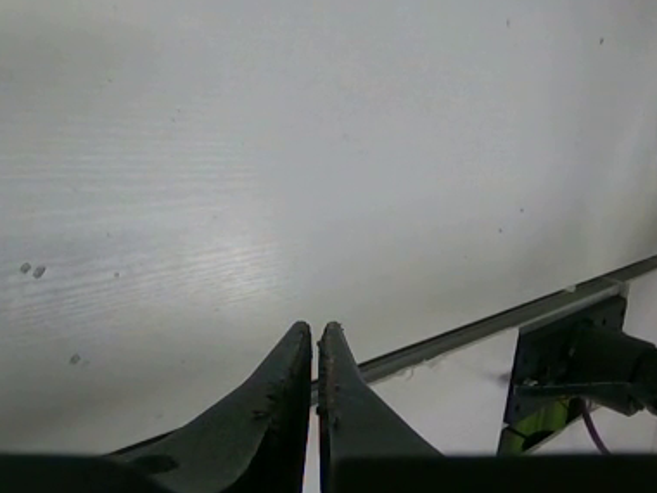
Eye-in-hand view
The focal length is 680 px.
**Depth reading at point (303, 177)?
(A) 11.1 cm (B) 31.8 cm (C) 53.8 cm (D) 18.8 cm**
(B) 31.8 cm

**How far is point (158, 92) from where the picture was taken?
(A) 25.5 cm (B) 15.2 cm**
(A) 25.5 cm

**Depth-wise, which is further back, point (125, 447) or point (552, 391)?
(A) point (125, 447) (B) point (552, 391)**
(B) point (552, 391)

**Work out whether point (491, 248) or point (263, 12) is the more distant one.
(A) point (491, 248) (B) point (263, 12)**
(A) point (491, 248)

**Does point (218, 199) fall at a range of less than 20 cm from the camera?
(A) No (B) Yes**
(A) No

